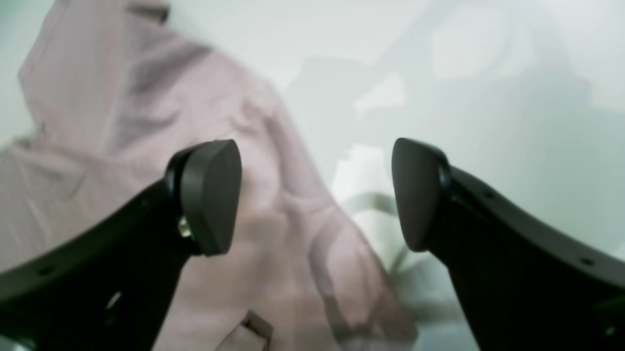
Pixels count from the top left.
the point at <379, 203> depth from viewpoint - 17.2 centimeters
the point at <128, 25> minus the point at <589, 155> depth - 4.8 centimeters
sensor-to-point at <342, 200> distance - 17.9 centimeters
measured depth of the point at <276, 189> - 18.7 centimeters
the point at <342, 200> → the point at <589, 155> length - 13.3 centimeters
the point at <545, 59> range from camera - 13.3 centimeters
